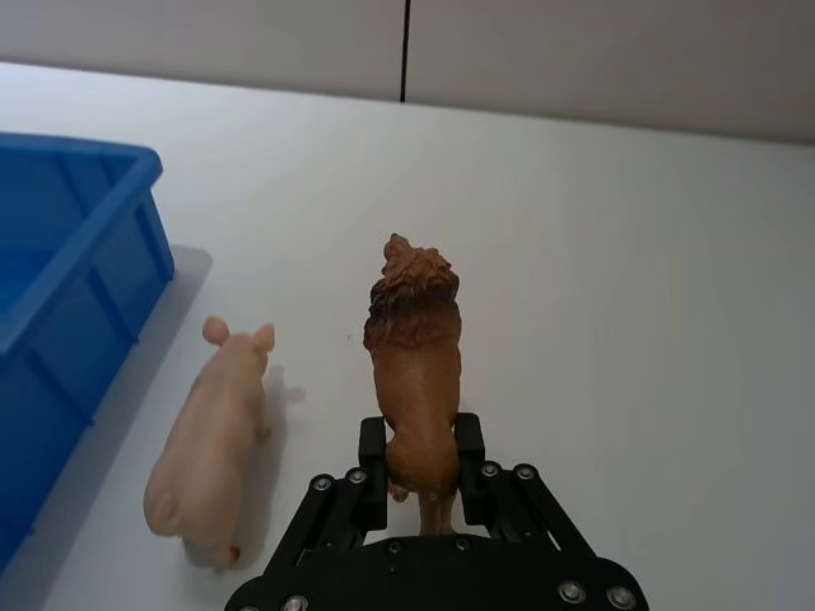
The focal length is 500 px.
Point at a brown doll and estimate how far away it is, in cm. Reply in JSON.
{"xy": [413, 339], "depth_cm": 16.3}
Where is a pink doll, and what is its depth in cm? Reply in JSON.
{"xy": [212, 441], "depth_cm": 16.8}
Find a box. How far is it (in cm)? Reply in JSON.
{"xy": [78, 159], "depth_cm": 24.9}
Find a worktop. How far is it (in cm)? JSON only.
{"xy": [611, 280], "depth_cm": 30.5}
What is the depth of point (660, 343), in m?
0.27
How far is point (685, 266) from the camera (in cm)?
31.9
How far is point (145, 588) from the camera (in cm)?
17.6
